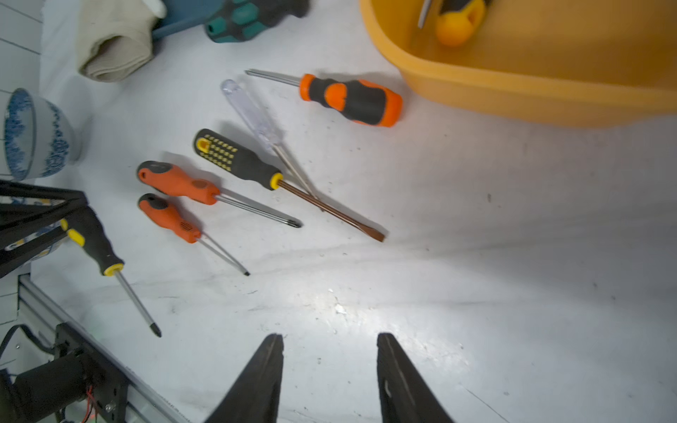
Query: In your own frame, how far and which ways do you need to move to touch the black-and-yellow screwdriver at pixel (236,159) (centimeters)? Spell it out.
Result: Left by eight centimetres, up by four centimetres and forward by fourteen centimetres
